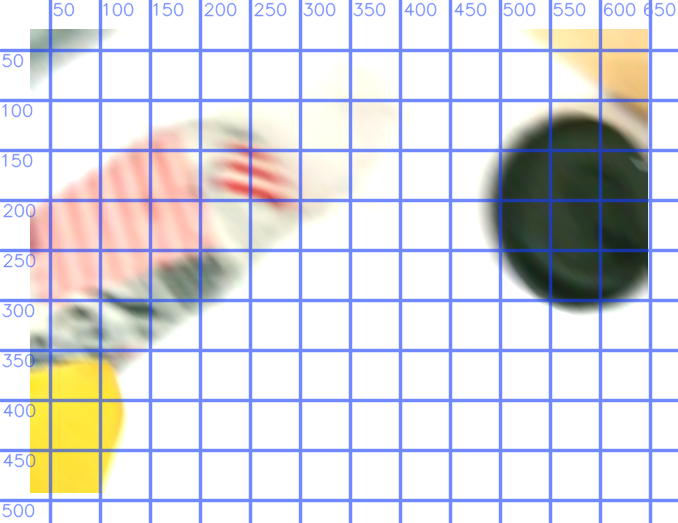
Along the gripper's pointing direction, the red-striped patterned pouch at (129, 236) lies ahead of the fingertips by 89 mm.
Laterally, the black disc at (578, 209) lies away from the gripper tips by 72 mm right.
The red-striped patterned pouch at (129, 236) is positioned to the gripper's left.
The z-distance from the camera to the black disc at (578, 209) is 242 mm.
